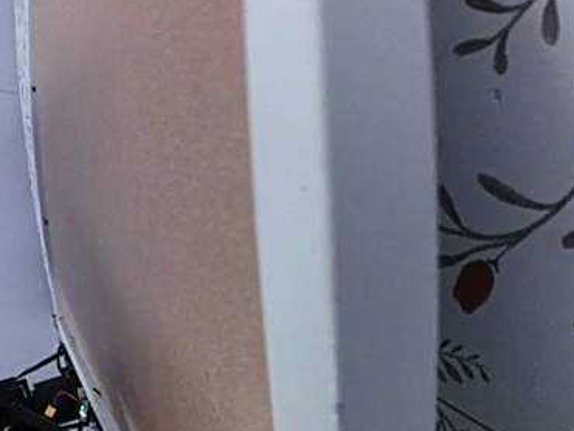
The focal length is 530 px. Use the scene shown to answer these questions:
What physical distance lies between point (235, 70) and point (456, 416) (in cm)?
7.6

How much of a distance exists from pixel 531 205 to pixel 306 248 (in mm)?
38

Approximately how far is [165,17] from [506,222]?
8.2 cm

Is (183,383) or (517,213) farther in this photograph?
(183,383)

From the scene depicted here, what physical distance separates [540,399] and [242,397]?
5.4 cm

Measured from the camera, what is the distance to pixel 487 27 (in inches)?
2.98

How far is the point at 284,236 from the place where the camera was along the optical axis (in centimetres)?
6.6

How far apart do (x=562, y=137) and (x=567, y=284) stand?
22 mm

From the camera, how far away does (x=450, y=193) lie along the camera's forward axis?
0.291 feet

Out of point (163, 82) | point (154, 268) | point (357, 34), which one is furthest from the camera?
point (154, 268)

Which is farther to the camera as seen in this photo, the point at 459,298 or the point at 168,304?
the point at 168,304

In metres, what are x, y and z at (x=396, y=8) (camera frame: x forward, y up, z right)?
(0.057, 0.024, 0.012)

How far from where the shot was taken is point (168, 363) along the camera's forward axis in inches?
5.50

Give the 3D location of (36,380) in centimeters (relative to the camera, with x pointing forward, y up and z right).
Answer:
(62.2, -21.0, -33.4)

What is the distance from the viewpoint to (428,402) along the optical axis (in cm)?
6.2

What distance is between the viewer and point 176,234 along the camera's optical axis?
11.8 cm

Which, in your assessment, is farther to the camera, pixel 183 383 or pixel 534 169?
pixel 183 383

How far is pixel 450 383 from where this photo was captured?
0.096 m

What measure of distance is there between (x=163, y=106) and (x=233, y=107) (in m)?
0.037

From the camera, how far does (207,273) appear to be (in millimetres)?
104

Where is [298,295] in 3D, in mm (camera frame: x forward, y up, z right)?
(65, -10, 1)

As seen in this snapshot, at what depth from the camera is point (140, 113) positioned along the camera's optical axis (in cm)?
13.2

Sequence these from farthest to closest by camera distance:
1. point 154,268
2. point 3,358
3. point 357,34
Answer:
point 3,358
point 154,268
point 357,34
